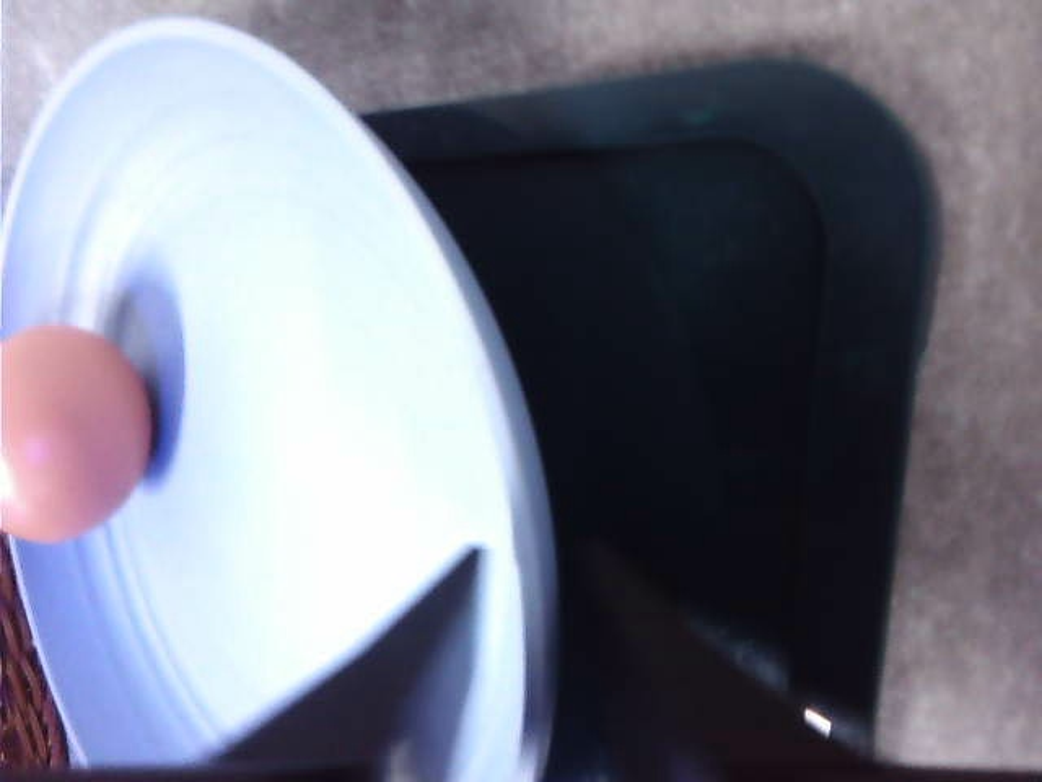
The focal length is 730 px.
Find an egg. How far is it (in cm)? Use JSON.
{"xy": [65, 430], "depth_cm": 17.9}
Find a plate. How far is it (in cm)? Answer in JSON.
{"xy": [328, 409], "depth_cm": 15.3}
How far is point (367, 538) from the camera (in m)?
0.153
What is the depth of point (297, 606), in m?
0.173
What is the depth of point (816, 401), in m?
0.100
